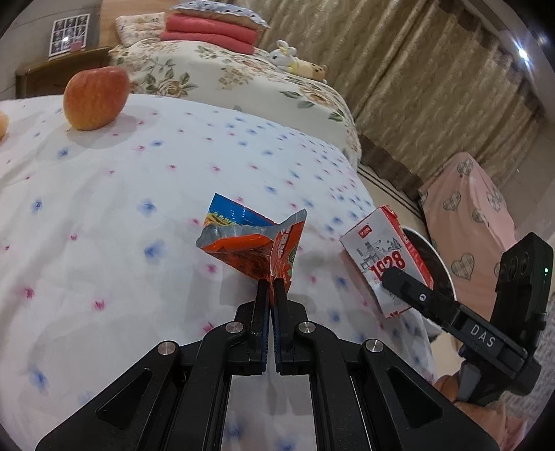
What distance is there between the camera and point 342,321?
6.06 inches

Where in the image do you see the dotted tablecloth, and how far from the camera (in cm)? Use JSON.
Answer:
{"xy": [136, 209], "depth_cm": 14.3}

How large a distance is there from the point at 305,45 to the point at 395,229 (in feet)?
6.107

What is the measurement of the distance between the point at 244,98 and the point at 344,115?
16.50 inches

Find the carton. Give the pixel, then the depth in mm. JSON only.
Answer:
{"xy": [381, 259], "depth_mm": 165}

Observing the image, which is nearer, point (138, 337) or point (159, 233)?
point (138, 337)

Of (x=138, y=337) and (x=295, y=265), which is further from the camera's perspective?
(x=295, y=265)

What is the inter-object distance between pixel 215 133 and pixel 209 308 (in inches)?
8.80

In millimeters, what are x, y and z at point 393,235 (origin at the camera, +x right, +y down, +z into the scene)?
(93, 8, 158)

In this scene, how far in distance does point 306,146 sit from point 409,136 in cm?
181.0

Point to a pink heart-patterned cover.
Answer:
[470,216]

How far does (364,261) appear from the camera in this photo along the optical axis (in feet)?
0.579

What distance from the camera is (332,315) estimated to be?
0.154 meters

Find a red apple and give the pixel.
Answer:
(95, 98)

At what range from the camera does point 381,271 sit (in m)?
0.165

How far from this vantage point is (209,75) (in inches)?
28.93

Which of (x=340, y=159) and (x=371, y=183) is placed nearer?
(x=340, y=159)

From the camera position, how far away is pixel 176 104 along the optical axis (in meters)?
0.283

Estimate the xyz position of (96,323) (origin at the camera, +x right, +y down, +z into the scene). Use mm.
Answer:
(-102, 55, 82)

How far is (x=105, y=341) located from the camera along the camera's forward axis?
0.259ft

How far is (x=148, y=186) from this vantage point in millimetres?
162
